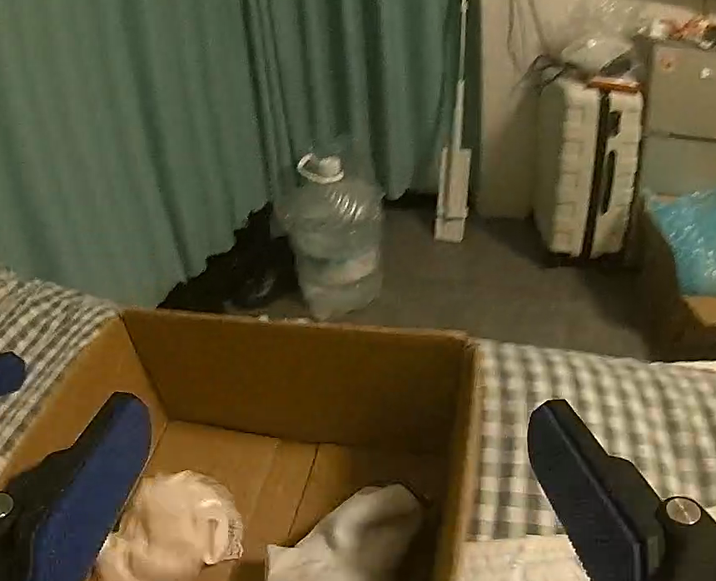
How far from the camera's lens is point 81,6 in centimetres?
96.7

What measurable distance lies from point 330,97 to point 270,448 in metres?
1.886

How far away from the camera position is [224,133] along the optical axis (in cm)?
176.6

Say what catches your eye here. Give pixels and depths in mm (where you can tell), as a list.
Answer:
- white knit glove (342, 566): 228 mm
- crumpled cream cloth (167, 541): 250 mm
- suitcase (592, 175): 1487 mm
- water jug (334, 233)
- open cardboard box (292, 366): 296 mm

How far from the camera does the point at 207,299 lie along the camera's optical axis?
5.325 ft

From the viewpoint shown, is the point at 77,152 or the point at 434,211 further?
the point at 434,211

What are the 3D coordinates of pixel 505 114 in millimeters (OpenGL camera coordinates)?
(579, 674, -1845)

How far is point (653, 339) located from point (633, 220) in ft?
1.330

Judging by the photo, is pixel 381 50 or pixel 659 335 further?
pixel 381 50

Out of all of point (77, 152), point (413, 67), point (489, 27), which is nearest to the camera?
point (77, 152)

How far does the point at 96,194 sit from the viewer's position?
1.156 metres

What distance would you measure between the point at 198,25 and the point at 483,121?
3.688 ft

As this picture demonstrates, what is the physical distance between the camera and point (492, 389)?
362 mm

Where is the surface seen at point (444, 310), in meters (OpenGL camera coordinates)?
(0.271, -0.065, -1.600)

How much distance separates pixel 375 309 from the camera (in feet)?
5.393

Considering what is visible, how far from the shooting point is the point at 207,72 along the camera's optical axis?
62.97 inches

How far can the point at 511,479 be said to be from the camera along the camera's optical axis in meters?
0.302

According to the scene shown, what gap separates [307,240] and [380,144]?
76.1 centimetres
